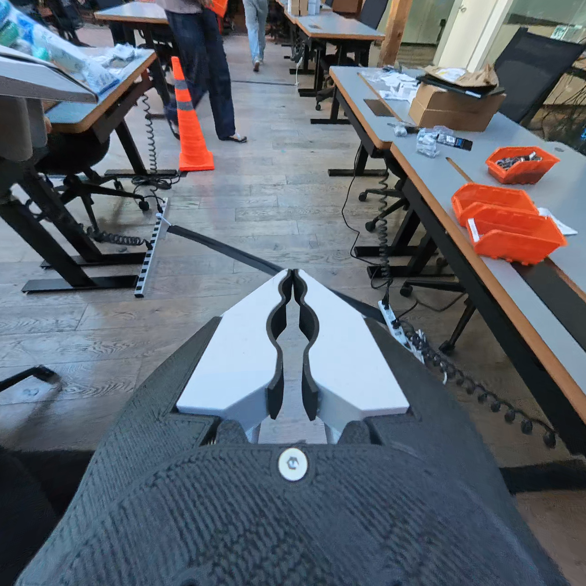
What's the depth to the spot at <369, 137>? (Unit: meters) around 1.207 m
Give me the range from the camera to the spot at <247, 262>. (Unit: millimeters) around 1543 mm
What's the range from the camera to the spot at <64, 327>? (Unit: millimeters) around 1223 mm
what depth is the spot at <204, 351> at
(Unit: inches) around 3.2 in
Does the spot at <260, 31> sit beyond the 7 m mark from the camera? nope
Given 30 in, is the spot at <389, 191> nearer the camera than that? nope
